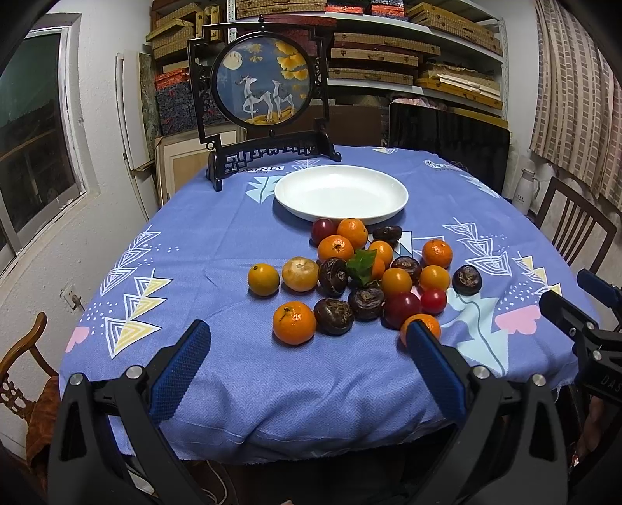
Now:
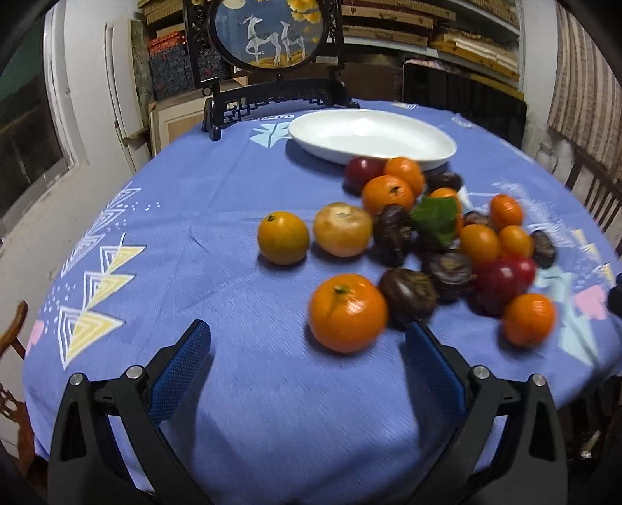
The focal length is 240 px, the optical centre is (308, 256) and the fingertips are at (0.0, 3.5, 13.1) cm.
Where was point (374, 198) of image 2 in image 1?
[323, 253]
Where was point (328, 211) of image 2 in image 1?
[291, 263]
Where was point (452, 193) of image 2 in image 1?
[385, 244]
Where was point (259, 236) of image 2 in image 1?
[248, 278]
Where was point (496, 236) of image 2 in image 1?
[410, 275]
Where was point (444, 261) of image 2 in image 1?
[363, 294]
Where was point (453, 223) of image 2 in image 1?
[369, 270]
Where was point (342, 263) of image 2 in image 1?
[299, 295]
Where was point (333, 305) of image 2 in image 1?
[282, 316]
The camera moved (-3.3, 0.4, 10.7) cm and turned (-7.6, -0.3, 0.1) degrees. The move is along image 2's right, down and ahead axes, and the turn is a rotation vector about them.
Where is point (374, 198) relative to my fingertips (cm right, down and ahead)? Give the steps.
Match in image 1: (323, 253)
Lens distortion: small
Corrected for the turn = (323, 253) rotated by (7.6, 0.3, -0.1) degrees = (324, 221)
Shift in x = 324 − 374 = -50 px
Pixels from centre = 324 − 308 = 16 px
Depth = (focal length × move right − pixels from centre × move ahead) / shift = (240 × (-3.3) − 16 × 10.7) / (-50) = (-792 − 171.2) / (-50) = -963.2 / (-50) = 19.3 cm
Right of the camera ≈ 5.6 cm
Down from the camera ≈ -4.8 cm
From the fingertips = (right, down, depth) − fingertips = (5.6, -4.8, 19.3) − (0.0, 3.5, 13.1) = (5.6, -8.3, 6.2) cm
Between the fingers? no
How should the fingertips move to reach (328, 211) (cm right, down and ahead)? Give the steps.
Match in image 1: (291, 263)
Lens distortion: small
Corrected for the turn = (291, 263) rotated by (7.6, 0.3, -0.1) degrees = (292, 231)
Shift in x = 292 − 328 = -36 px
Pixels from centre = 292 − 308 = -16 px
Depth = (focal length × move right − pixels from centre × move ahead) / shift = (240 × (-3.3) − (-16) × 10.7) / (-36) = (-792 − (-171.2)) / (-36) = -620.8 / (-36) = 17.2 cm
Right of the camera = (x − centre x) × depth / focal length = (328 − 308) × 17.2 / 240 = 1.4 cm
Down from the camera = (y − centre y) × depth / focal length = (211 − 256) × 17.2 / 240 = -3.2 cm
From the fingertips = (right, down, depth) − fingertips = (1.4, -3.2, 17.2) − (0.0, 3.5, 13.1) = (1.4, -6.7, 4.1) cm
Between the fingers? no
